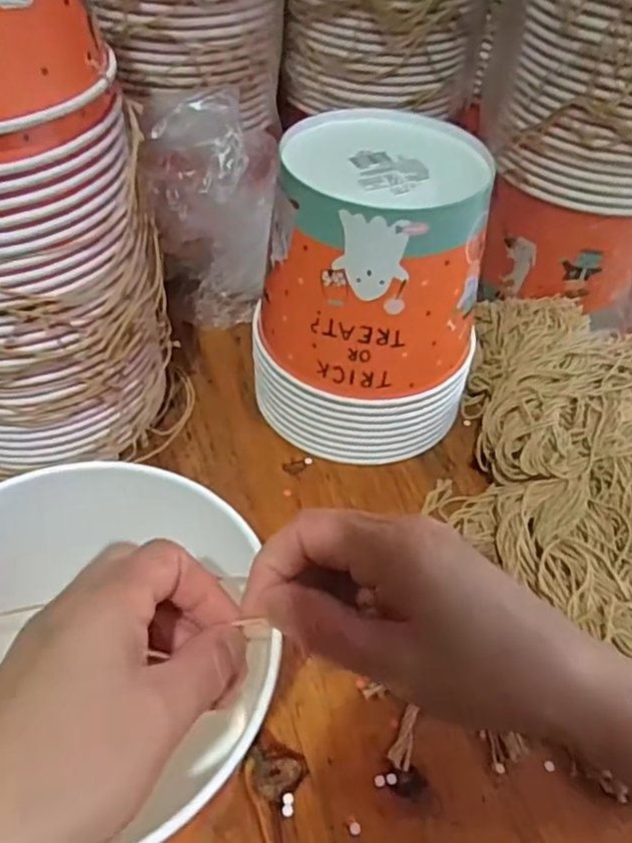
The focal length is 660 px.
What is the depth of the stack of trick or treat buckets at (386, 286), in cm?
46.5
